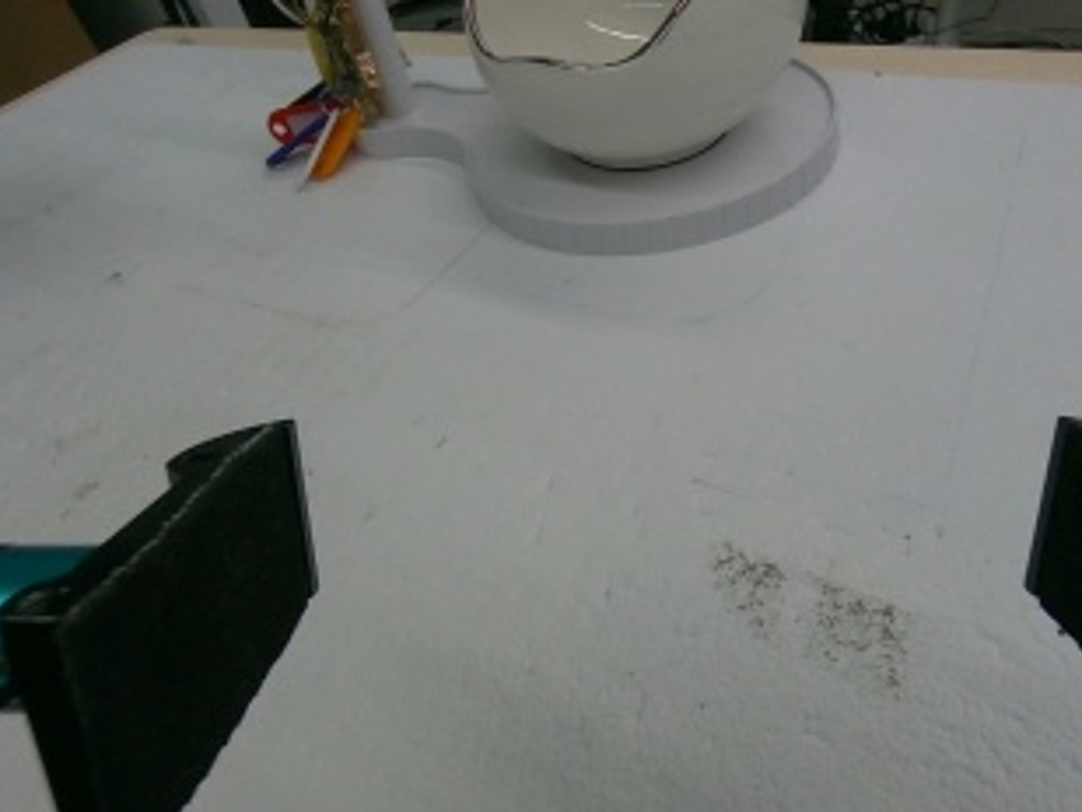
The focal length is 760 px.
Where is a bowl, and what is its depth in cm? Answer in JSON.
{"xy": [628, 78], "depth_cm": 26.3}
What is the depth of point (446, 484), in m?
0.236
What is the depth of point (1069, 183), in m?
0.288
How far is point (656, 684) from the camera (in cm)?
18.2
